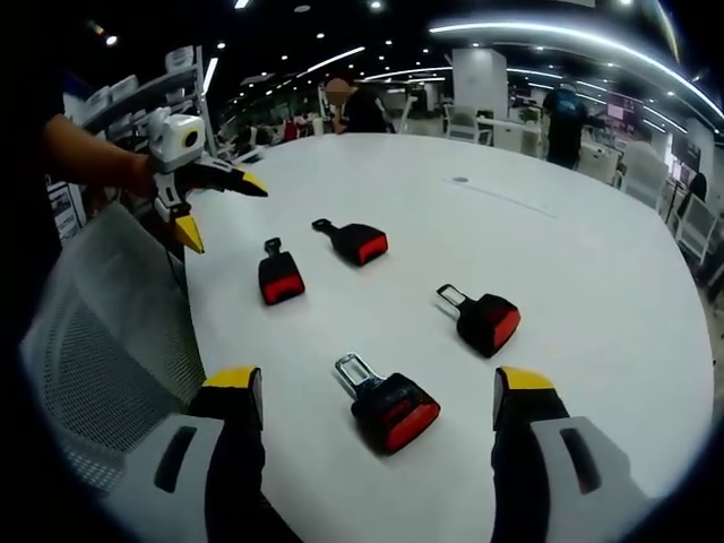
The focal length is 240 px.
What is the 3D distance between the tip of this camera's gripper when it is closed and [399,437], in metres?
0.053

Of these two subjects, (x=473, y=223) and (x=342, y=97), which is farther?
(x=342, y=97)

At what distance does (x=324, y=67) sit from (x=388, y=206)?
6186 mm

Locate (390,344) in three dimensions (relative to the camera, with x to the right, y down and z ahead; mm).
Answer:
(20, 72, 214)

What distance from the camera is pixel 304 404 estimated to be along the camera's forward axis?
0.172 metres

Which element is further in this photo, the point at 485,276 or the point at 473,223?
the point at 473,223

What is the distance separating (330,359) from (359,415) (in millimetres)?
71

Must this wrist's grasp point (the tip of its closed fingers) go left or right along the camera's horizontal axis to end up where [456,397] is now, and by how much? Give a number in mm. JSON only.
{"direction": "right", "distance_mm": 66}

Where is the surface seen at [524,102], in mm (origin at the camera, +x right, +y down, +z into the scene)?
(3143, -3336, 3216)

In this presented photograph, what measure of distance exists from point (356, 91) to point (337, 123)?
1.038 ft

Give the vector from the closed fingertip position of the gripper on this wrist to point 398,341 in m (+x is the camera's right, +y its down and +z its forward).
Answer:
(0.024, 0.008, 0.091)

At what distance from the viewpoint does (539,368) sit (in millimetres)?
165

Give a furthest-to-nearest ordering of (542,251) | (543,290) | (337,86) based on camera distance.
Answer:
(337,86), (542,251), (543,290)

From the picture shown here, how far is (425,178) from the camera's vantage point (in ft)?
1.850

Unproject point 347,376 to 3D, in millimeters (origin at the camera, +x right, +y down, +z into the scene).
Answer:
(-18, 91, 184)

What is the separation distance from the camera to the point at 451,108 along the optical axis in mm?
2476

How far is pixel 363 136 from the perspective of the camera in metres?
1.333

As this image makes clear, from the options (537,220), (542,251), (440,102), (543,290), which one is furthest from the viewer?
(440,102)

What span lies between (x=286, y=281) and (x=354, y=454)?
0.194 metres

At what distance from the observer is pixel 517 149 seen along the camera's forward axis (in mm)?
2359

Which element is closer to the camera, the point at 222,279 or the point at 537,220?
the point at 222,279

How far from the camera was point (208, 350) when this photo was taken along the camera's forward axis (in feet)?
0.721

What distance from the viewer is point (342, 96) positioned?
144.8 cm

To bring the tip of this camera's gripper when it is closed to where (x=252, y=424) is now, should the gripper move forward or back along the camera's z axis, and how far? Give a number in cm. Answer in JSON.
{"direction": "back", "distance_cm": 5.0}

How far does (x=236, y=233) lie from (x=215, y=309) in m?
0.226

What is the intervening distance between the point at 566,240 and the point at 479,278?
8.64 inches

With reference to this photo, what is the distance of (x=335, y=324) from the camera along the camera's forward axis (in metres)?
0.241
